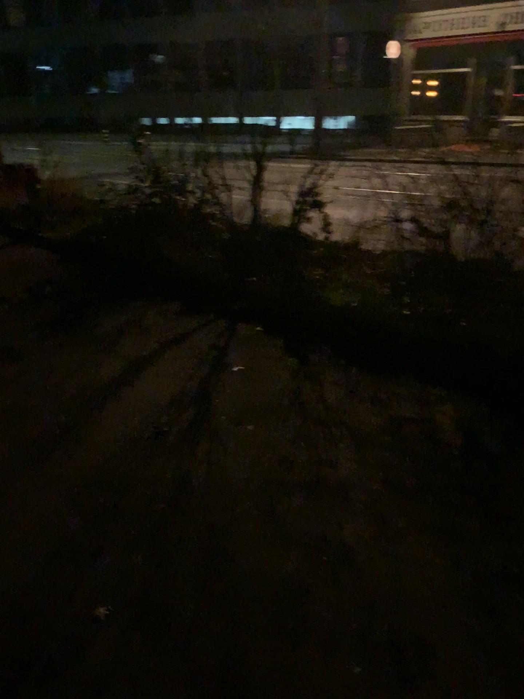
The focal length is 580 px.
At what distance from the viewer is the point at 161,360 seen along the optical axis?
3.67 metres

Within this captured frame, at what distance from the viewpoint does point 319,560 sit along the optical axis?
6.45 feet

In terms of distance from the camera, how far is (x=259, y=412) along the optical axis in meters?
2.98

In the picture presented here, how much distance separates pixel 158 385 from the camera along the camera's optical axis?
333cm

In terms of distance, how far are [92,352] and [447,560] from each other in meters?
2.66

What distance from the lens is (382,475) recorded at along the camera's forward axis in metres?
2.42

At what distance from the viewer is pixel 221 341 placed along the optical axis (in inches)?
156

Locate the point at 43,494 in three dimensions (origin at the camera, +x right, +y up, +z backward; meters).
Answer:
(-0.89, -0.62, -2.37)

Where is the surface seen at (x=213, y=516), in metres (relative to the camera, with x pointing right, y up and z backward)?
(-0.18, -0.66, -2.20)

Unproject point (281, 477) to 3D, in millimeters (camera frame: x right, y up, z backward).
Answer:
(85, -571, -2426)

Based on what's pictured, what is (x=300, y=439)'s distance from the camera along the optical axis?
2711 millimetres

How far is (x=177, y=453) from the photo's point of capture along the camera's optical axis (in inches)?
104

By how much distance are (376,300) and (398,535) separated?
6.70 feet

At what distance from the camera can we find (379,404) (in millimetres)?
3023
